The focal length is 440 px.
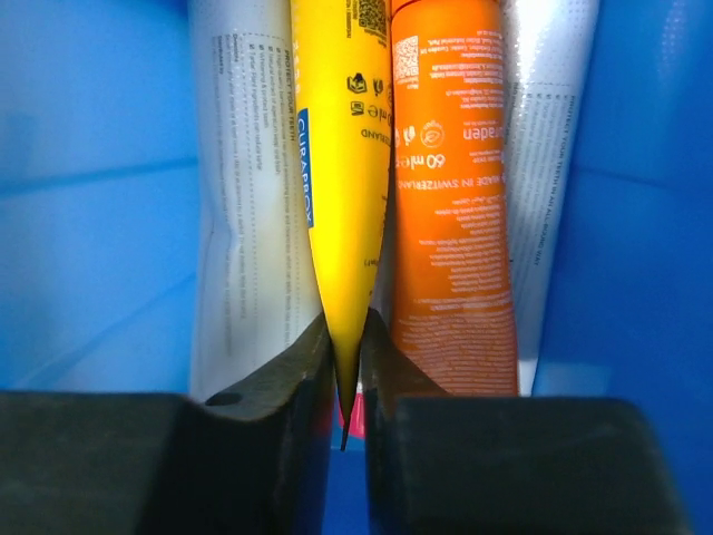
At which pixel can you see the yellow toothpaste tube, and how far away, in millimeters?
(340,167), 113 millimeters

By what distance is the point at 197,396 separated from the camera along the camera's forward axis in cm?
14.3

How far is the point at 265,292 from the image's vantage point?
13.9 centimetres

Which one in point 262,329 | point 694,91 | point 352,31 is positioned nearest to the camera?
point 694,91

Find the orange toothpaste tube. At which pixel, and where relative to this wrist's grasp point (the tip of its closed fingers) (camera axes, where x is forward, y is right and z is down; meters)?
[451, 190], offset (-0.030, 0.029, -0.039)

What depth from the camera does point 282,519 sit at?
0.069 meters

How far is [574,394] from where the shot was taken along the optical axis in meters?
0.140

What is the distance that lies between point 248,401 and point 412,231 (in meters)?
0.069

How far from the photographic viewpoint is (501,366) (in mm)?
141

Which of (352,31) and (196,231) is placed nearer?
(352,31)

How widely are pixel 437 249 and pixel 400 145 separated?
0.100 feet

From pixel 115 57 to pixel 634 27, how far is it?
0.130 metres

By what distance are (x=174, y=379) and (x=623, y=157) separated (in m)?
0.145

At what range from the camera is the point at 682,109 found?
0.093 m

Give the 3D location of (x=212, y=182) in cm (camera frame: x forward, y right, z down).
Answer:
(13.4, -4.7, -2.5)

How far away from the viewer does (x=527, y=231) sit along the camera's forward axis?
0.140 m

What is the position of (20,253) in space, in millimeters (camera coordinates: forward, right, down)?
(83, -66, -2)

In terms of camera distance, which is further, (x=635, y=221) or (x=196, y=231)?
(x=196, y=231)

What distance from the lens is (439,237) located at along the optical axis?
124mm
